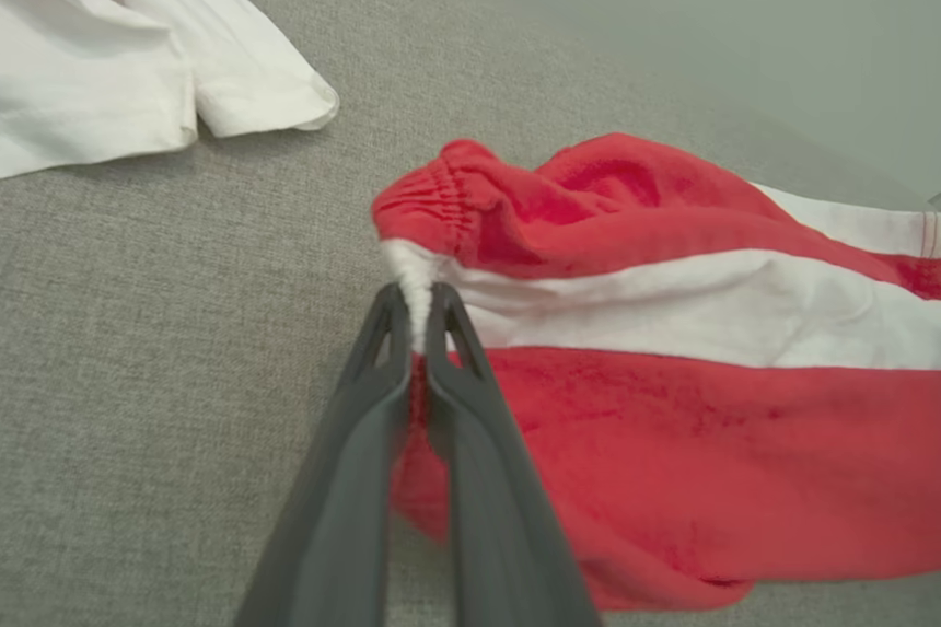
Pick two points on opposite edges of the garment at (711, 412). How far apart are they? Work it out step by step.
Physical size ≈ 16.6 cm
Edge pixels: (667, 146), (742, 596)
Apparent size = √((742 − 667)² + (596 − 146)²) = 456 px
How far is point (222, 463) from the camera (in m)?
0.133
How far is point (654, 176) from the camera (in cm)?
21.8
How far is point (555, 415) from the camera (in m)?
0.145
